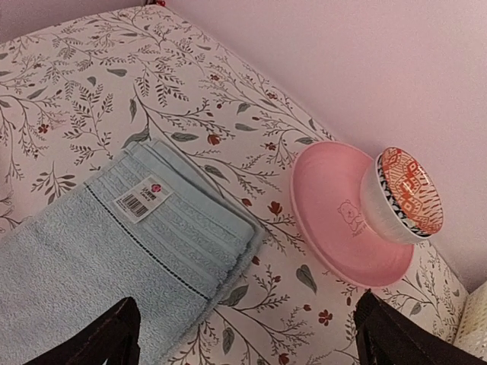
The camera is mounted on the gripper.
> If this photo were printed mirror-reversed across a two-page spread, which page would the towel near x=81, y=256 be on, left or right?
A) left
B) right
B
> Which way should the gripper drift, right or left, to bump into the towel near x=81, y=256?
A) right
B) left
B
